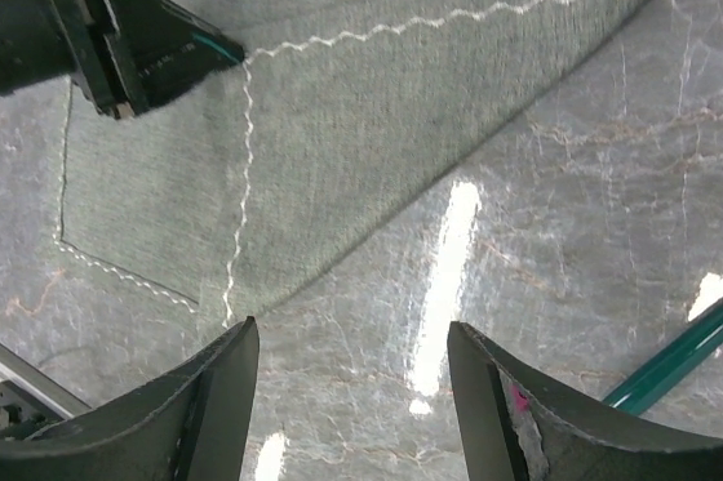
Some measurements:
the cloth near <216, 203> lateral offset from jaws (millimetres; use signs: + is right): -102
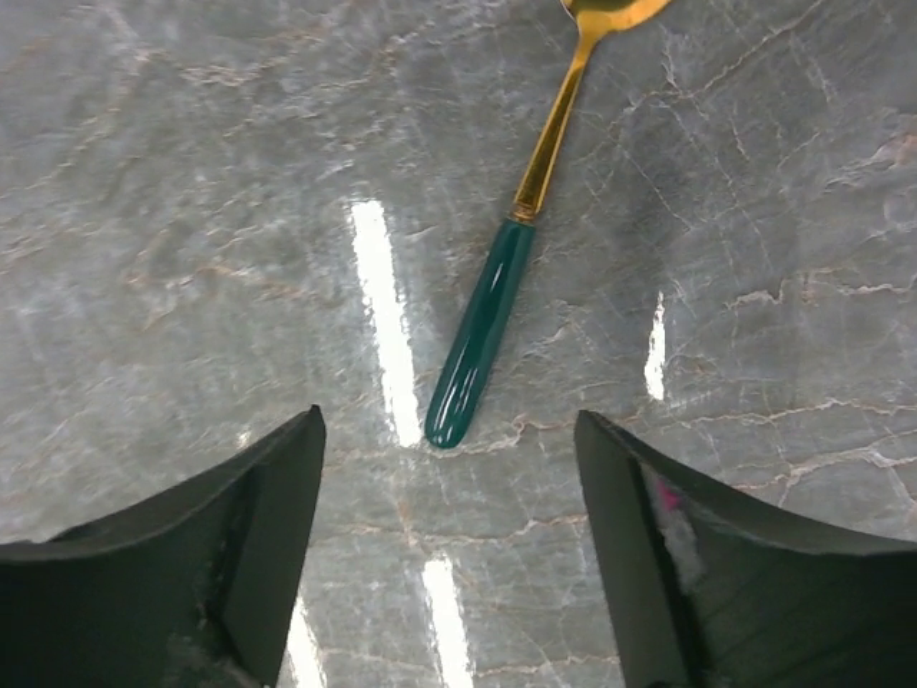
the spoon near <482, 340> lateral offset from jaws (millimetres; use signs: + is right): +11
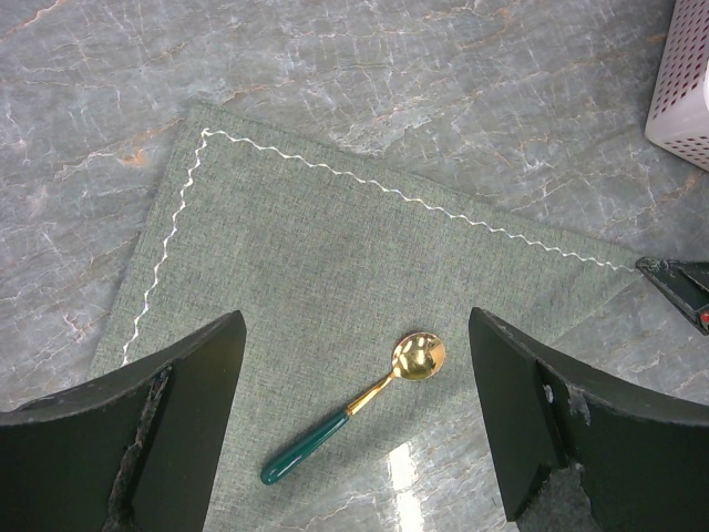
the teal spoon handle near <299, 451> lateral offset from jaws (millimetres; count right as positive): -48
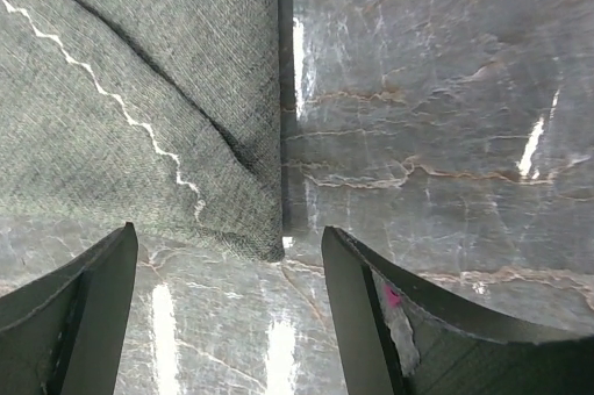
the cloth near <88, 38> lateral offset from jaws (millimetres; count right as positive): -62
